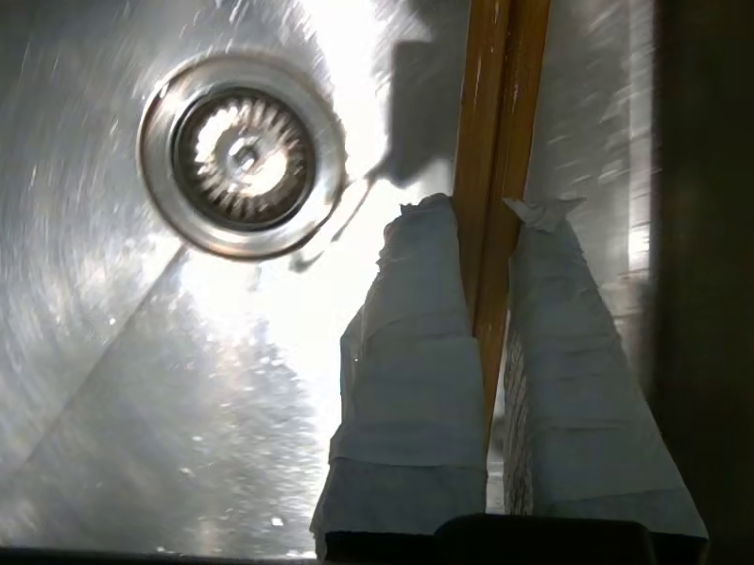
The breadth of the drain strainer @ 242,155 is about 11.6 centimeters.
